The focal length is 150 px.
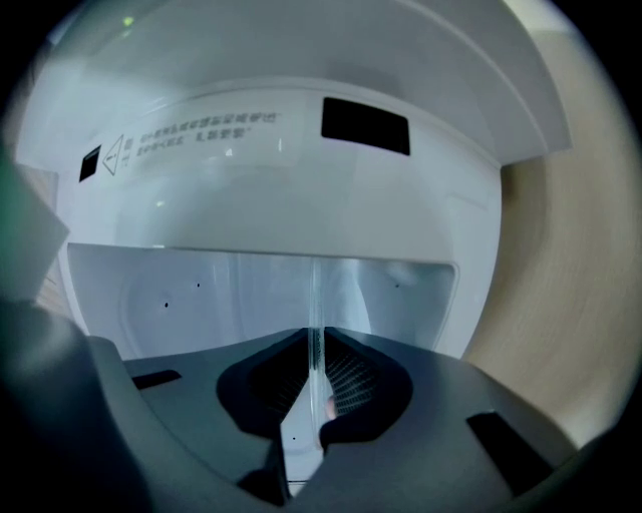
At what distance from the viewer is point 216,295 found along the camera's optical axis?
21.5 cm

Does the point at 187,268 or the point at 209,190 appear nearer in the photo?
the point at 209,190

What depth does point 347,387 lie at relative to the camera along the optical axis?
0.257 feet

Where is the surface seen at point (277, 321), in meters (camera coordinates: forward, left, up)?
(0.263, 0.079, -0.125)

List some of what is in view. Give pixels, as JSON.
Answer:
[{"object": "clear glass turntable plate", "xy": [313, 300]}]

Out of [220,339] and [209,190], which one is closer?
[209,190]

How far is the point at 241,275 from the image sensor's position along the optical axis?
0.246 metres

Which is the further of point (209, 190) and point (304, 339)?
point (304, 339)

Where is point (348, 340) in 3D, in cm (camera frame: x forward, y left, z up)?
(8.3, -1.7, -5.2)

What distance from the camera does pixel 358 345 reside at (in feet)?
0.250

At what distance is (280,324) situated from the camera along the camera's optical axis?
0.868ft

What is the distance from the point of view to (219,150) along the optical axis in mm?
29

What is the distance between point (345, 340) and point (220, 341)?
0.249 m

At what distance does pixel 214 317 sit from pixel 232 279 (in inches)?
2.81

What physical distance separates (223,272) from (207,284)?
3.6 centimetres

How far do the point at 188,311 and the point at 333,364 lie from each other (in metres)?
0.196

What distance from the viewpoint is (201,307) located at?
0.598 feet

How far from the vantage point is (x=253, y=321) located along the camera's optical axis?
262mm
